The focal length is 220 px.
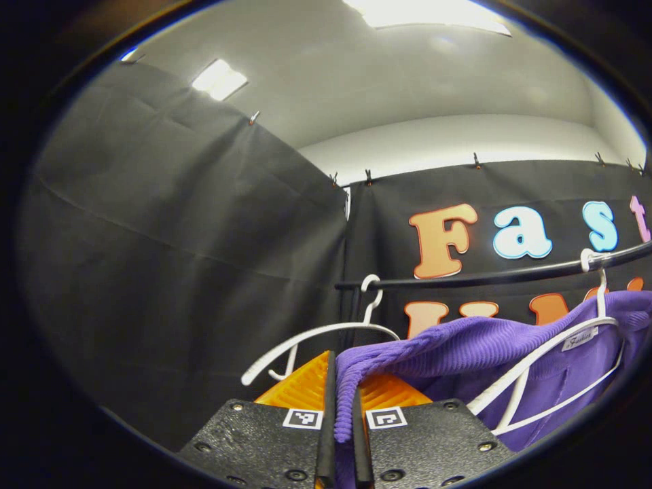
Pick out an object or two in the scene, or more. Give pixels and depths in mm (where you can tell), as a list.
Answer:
- empty white hanger (320, 330)
- purple ribbed garment (494, 343): 93 mm
- black rail (508, 274): 176 mm

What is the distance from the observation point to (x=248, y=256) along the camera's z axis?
61.4cm

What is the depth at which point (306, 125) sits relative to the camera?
6.785 feet

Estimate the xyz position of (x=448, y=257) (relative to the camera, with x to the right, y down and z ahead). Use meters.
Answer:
(0.422, 0.049, 0.665)

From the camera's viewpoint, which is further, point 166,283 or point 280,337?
point 280,337

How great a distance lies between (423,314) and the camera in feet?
2.144

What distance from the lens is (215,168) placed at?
0.574m

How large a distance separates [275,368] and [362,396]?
62.5cm

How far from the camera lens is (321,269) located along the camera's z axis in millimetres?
815

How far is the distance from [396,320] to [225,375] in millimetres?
597

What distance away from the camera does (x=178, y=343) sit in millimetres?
389

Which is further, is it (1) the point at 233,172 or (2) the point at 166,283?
(1) the point at 233,172

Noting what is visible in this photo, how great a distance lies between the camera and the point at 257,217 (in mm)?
666

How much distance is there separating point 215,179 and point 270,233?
10.56 inches

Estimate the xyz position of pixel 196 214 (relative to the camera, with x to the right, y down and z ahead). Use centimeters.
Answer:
(-35.3, -9.1, 51.1)

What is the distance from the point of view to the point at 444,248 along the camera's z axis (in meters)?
0.685

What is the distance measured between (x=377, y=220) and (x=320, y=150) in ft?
6.172
